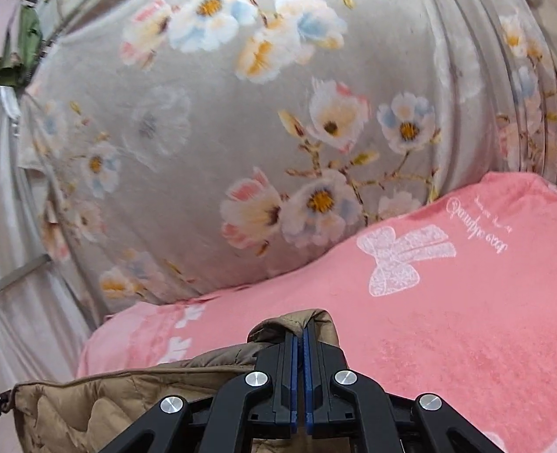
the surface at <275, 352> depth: 0.091 m
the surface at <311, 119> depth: 0.615 m
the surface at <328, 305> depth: 0.516 m
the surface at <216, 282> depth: 0.806 m
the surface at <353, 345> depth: 0.388 m
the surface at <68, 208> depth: 0.717 m
